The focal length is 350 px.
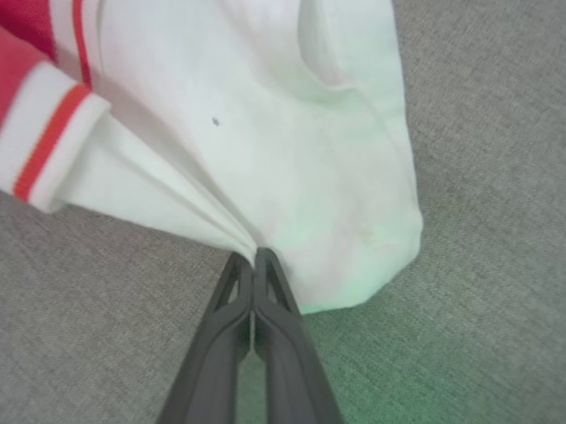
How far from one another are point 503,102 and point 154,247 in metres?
0.15

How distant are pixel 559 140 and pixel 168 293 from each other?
0.17 meters

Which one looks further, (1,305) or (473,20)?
(473,20)

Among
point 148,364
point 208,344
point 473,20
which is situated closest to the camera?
point 208,344

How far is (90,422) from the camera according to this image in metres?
0.12

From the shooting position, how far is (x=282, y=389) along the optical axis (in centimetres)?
6.3

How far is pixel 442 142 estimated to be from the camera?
0.462ft

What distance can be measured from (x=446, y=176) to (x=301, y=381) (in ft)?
0.34

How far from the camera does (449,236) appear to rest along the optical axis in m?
0.13

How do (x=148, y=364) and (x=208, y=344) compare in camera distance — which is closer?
(x=208, y=344)

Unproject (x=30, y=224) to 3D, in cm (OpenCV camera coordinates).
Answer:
(-9.8, 0.5, 12.5)

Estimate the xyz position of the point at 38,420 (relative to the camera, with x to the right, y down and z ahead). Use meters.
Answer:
(-0.087, 0.075, 0.116)

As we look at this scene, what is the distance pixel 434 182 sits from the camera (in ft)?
0.45

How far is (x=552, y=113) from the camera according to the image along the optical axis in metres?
0.15

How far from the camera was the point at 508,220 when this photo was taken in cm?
13.7

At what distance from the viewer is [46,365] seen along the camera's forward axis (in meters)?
0.12

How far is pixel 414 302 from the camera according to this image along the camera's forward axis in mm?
128

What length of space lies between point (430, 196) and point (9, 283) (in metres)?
0.16

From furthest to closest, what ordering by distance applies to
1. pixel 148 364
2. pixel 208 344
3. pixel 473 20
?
pixel 473 20 → pixel 148 364 → pixel 208 344

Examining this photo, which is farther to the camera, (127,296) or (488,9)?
(488,9)

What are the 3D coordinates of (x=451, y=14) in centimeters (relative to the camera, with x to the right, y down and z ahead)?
(7.7, -9.0, 16.0)

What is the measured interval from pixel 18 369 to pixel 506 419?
17.2 cm
